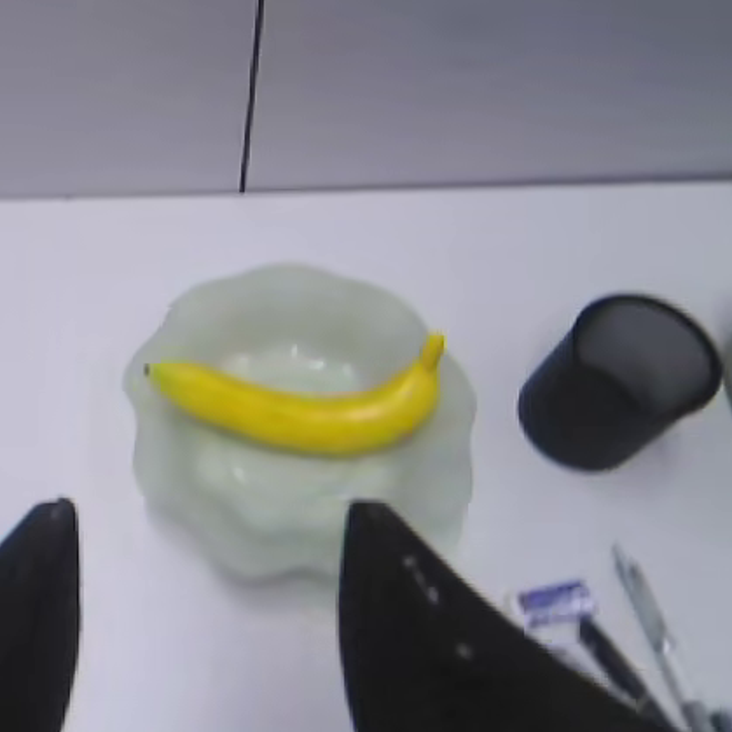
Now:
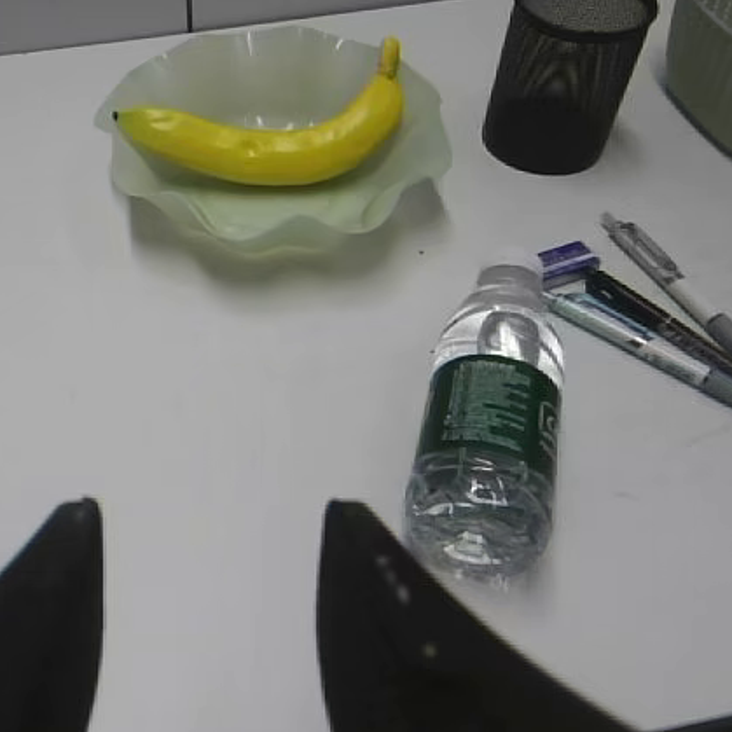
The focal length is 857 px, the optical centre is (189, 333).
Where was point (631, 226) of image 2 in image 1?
[635, 570]
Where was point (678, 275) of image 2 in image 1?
[668, 638]
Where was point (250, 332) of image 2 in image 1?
[248, 641]
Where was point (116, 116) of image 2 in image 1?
[147, 370]
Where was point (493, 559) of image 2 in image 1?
out of view
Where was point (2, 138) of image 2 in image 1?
[36, 323]
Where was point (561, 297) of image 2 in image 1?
hidden
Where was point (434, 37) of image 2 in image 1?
[497, 235]
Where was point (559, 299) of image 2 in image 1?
hidden
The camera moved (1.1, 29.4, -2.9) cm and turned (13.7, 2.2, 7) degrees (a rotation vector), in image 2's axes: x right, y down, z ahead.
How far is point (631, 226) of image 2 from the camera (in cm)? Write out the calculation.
Match in image 1: (635, 570)
Lens distortion: small
With the camera's turn undone = (635, 570) rotated by (-13.7, -2.2, -7) degrees = (673, 741)
Shift in y = 741 − 226 = 515 px
Pixels from centre = 741 − 333 = 408 px
Depth = (focal length × move down − pixels from centre × move ahead) ÷ shift = (857 × 29.4 − 408 × (-2.9)) ÷ 515 = (25195.8 − (-1183.2)) ÷ 515 = 26379 ÷ 515 = 51.2 cm
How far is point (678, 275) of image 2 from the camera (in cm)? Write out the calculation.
Match in image 1: (668, 638)
Lens distortion: small
With the camera's turn undone = (668, 638) rotated by (-13.7, -2.2, -7) degrees = (727, 816)
Shift in y = 816 − 275 = 541 px
Pixels from centre = 816 − 333 = 483 px
Depth = (focal length × move down − pixels from centre × move ahead) ÷ shift = (857 × 29.4 − 483 × (-2.9)) ÷ 541 = (25195.8 − (-1400.7)) ÷ 541 = 26596.5 ÷ 541 = 49.2 cm
